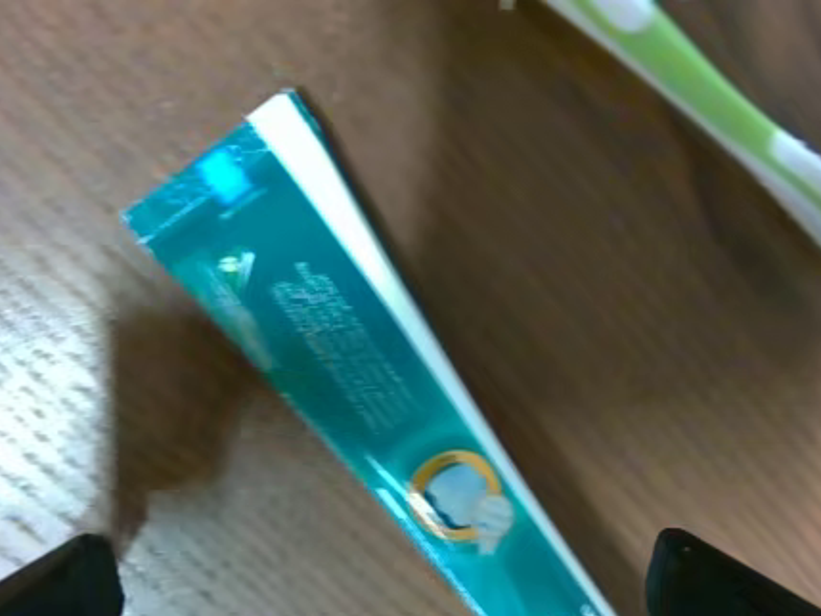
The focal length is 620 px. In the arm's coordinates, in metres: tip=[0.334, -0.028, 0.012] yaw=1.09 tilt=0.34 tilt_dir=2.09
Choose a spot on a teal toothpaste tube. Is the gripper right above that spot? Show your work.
Teal toothpaste tube: pixel (251, 226)
Going straight down, the gripper lands at: (340, 501)
Gap right in the image ≈ -0.017 m
Gap up in the image ≈ 0.051 m
Image right, in the arm's axes = (cos(yaw), sin(yaw)) = (cos(1.09), sin(1.09)) = (0.462, 0.887)
Image up, in the arm's axes = (-sin(yaw), cos(yaw)) = (-0.887, 0.462)
Move = gap right · image right + gap up · image up = -0.017 · (0.462, 0.887) + 0.051 · (-0.887, 0.462) = (-0.053, 0.008) m
Goal = tip + move = (0.334, -0.028) + (-0.053, 0.008) = (0.281, -0.020) m
Distance to move = √((-0.053)² + 0.008²) = 0.054 m
Lined up (within 0.02 m)? 0.054 ≥ 0.02, so no
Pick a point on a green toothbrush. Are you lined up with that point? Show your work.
Green toothbrush: pixel (804, 184)
Going straight down, the gripper lands at: (340, 501)
Gap right in the image ≈ 0.082 m
Gap up in the image ≈ 0.061 m
Image right, in the arm's axes = (cos(yaw), sin(yaw)) = (cos(1.09), sin(1.09)) = (0.462, 0.887)
Image up, in the arm's axes = (-sin(yaw), cos(yaw)) = (-0.887, 0.462)
Move = gap right · image right + gap up · image up = 0.082 · (0.462, 0.887) + 0.061 · (-0.887, 0.462) = (-0.016, 0.101) m
Goal = tip + move = (0.334, -0.028) + (-0.016, 0.101) = (0.318, 0.073) m
Distance to move = √((-0.016)² + 0.101²) = 0.102 m
Lined up (within 0.02 m)? 0.102 ≥ 0.02, so no
